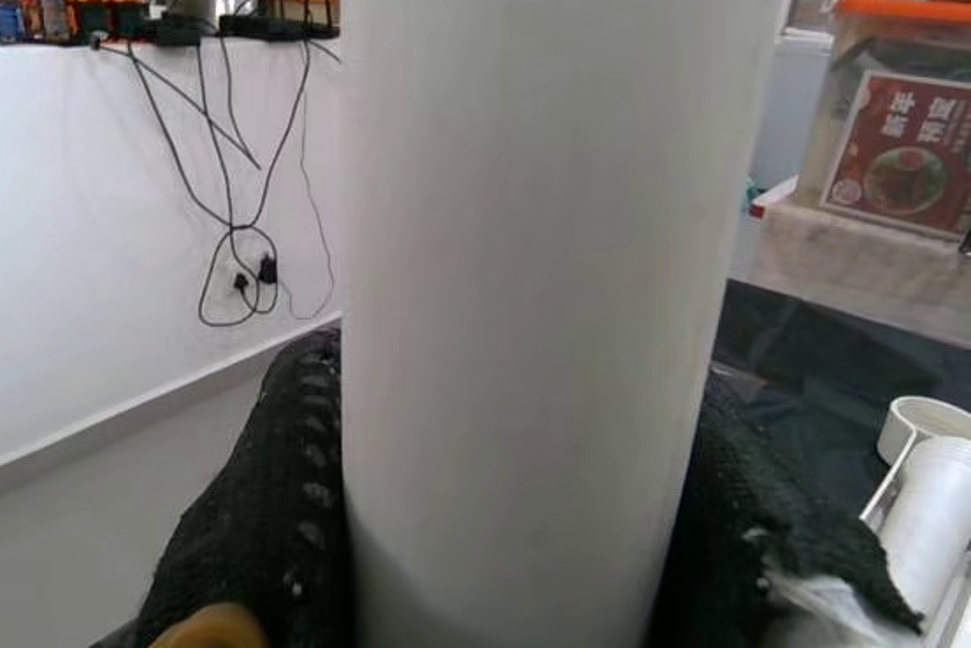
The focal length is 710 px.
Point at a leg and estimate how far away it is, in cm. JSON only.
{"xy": [532, 294], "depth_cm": 5.3}
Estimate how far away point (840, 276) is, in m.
1.006
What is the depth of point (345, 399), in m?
0.064
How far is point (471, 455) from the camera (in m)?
0.056
